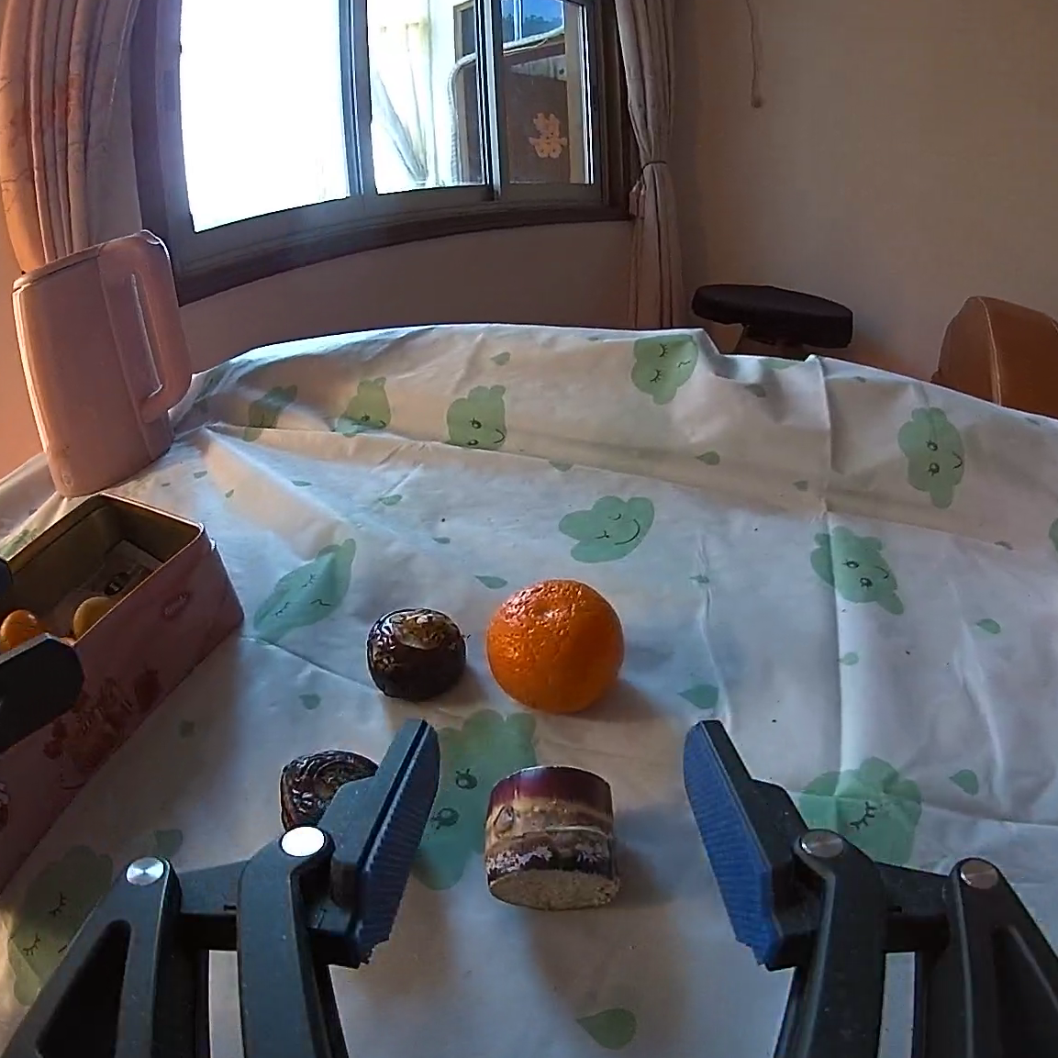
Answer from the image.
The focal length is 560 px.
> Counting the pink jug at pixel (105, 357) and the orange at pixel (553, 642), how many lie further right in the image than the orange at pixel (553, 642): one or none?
None
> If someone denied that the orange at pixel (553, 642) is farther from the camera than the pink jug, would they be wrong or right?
Right
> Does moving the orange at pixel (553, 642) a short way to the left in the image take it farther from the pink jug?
No
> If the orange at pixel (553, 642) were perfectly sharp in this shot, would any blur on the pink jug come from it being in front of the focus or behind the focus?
Behind the focus
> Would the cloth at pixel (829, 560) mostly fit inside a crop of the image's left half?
No
